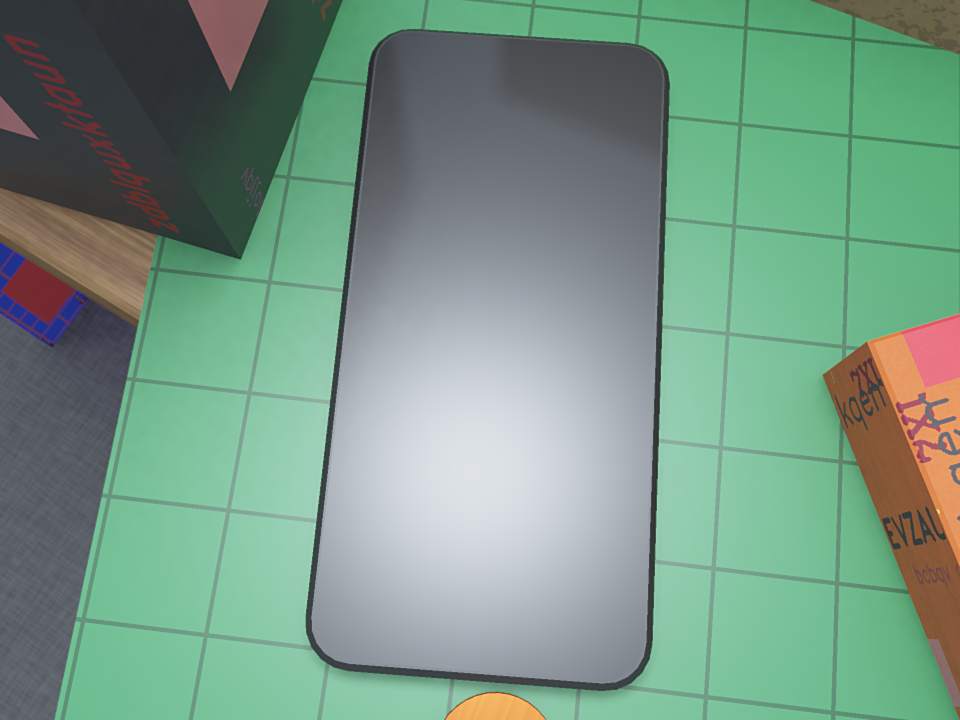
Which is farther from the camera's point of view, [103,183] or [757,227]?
[757,227]

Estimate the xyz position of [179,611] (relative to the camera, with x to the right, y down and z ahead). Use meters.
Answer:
(-0.062, 0.052, 0.214)

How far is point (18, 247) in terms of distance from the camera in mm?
245

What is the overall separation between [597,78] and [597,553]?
107mm

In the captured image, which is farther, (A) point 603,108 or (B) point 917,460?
(A) point 603,108

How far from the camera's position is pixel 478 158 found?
231 millimetres

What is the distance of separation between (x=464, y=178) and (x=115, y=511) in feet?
0.343

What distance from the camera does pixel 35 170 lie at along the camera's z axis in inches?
8.49

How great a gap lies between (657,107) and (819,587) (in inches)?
4.37

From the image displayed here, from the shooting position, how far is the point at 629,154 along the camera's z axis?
23.1 cm

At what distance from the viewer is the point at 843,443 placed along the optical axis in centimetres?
22.3

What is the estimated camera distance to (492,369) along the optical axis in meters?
0.219

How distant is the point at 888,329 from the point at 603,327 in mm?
65

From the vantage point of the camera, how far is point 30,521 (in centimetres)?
92.2

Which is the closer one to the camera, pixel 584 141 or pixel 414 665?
pixel 414 665

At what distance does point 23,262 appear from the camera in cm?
85.0

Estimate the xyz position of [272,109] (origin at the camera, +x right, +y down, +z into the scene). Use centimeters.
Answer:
(-4.5, -5.5, 22.4)
